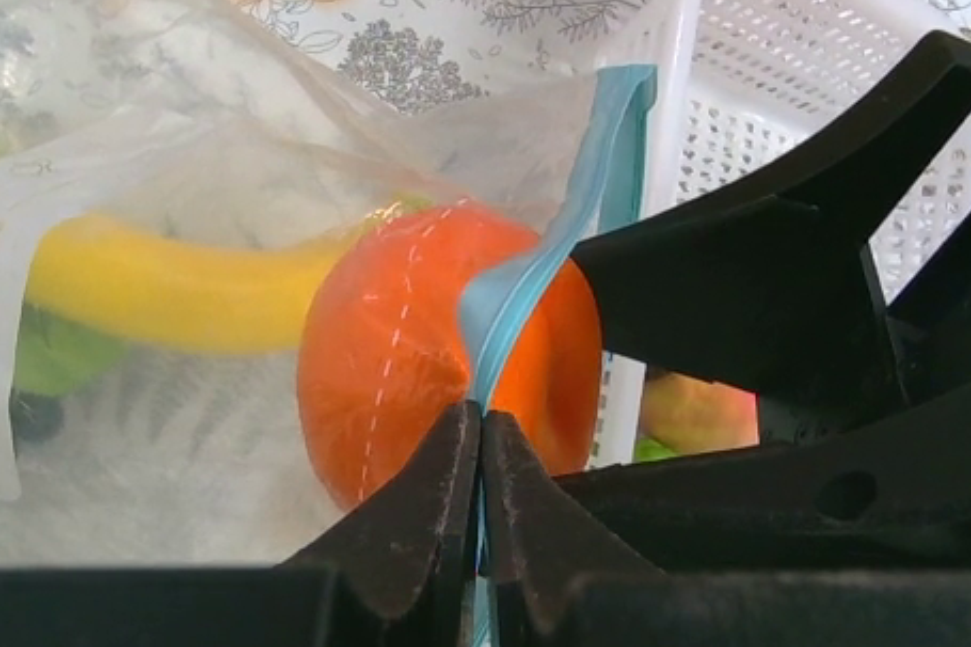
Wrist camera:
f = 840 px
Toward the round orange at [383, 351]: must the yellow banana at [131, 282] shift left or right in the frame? Right
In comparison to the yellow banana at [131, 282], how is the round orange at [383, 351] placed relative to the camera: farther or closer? Closer
